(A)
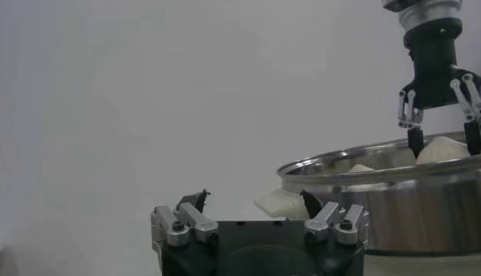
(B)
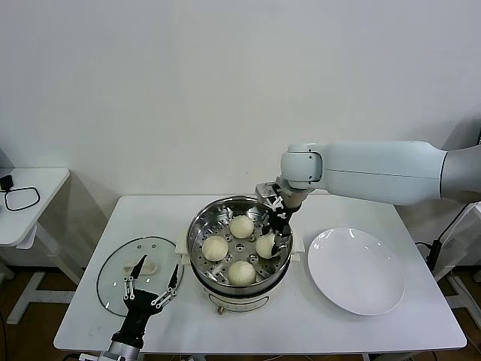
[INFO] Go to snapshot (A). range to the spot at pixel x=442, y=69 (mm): 330
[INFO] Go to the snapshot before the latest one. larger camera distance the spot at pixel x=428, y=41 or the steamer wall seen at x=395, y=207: spot at pixel x=428, y=41
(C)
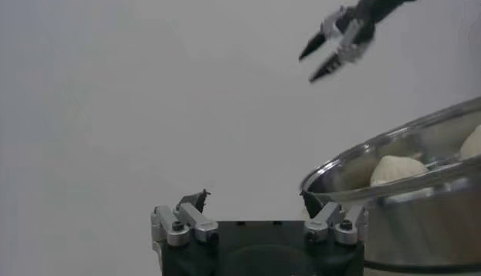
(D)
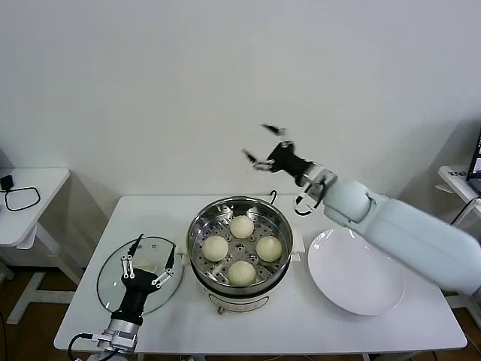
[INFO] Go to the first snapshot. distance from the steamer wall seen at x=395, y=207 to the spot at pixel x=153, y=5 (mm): 653
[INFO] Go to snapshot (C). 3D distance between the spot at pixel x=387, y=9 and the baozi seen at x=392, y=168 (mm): 229
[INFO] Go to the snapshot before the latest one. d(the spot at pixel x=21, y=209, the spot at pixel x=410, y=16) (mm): 1090
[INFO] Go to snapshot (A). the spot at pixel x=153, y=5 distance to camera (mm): 614
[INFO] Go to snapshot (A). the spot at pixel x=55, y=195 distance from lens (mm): 573
